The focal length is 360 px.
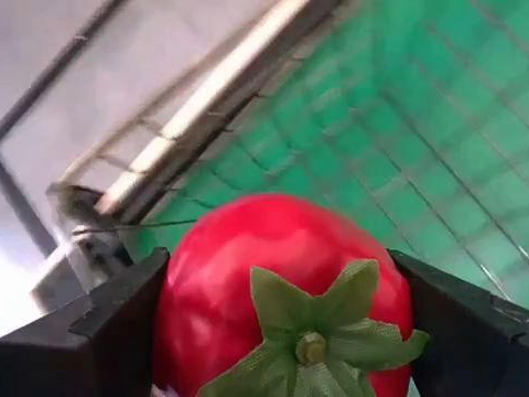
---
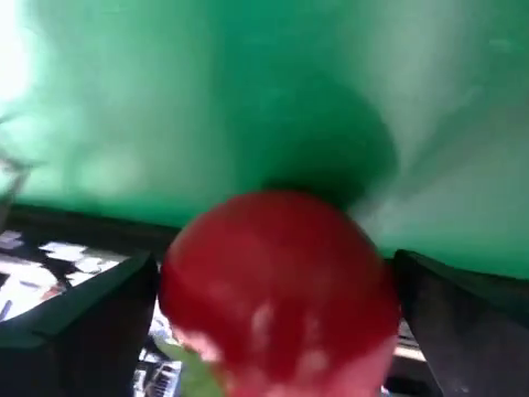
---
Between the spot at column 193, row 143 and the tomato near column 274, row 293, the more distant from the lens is the spot at column 193, row 143.
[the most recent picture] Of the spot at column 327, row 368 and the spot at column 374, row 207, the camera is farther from the spot at column 374, row 207.
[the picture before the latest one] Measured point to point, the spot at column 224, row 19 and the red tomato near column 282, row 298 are 1485 mm apart.
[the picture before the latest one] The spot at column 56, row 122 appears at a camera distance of 1516 mm.
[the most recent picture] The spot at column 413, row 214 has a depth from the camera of 130 mm.
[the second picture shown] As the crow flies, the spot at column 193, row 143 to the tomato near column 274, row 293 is 59 mm.
